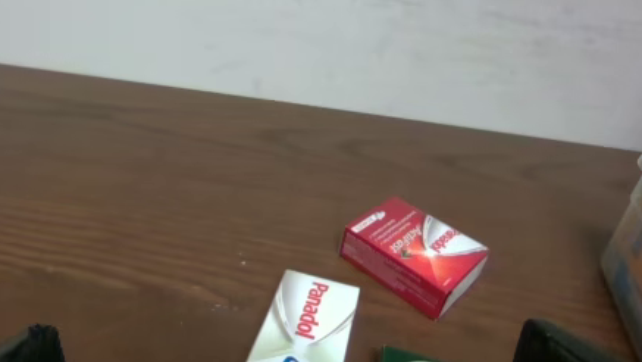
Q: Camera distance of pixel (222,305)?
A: 12.4 inches
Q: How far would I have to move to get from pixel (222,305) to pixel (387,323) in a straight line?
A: 4.4 inches
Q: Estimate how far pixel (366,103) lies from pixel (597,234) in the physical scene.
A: 11.4 inches
